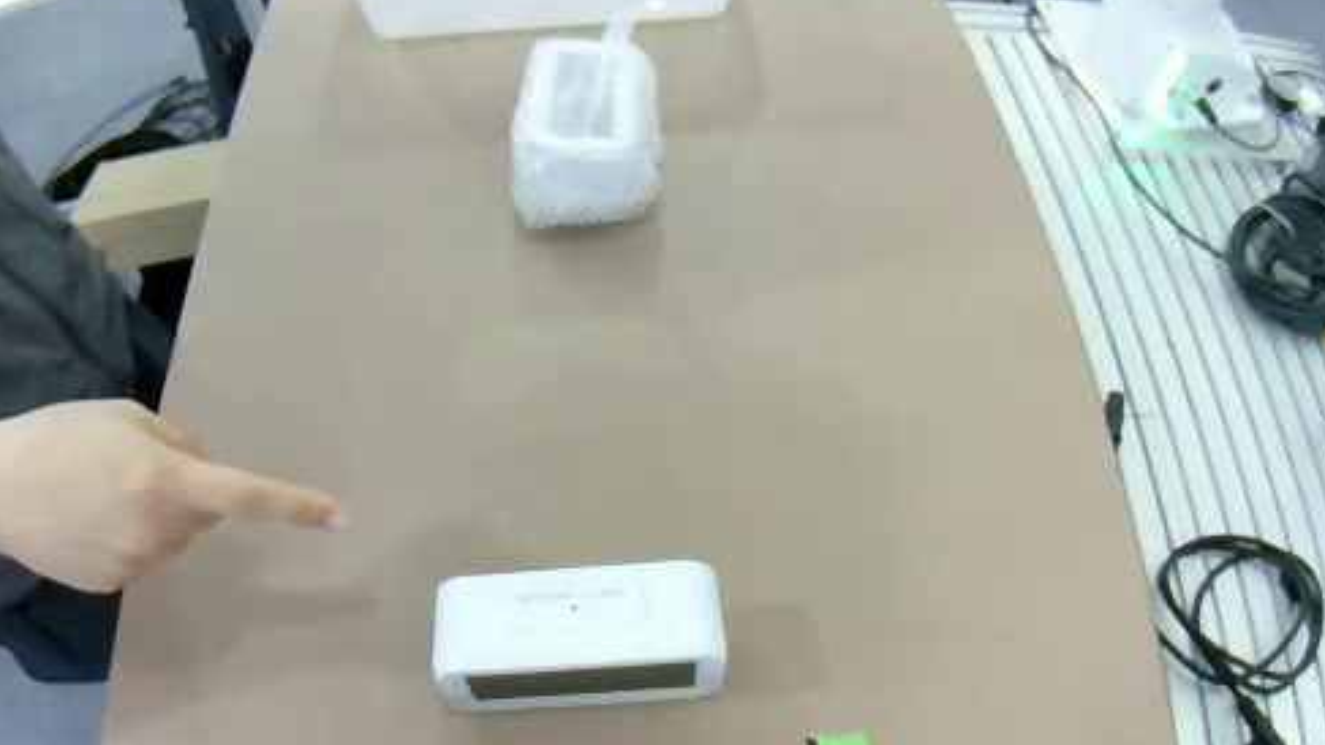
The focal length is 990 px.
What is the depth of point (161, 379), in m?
0.830
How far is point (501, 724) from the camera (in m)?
0.502
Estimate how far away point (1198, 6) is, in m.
0.685
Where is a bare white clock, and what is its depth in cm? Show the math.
Position in the image: (575, 632)
Edges: (434, 645), (722, 627)
Size in the image = √((722 - 434)² + (645 - 627)²) = 289 px
Physical size ≈ 13.1 cm
Distance = focal length × physical size / size in the image = 990 × 13.1 / 289 = 44.9 cm
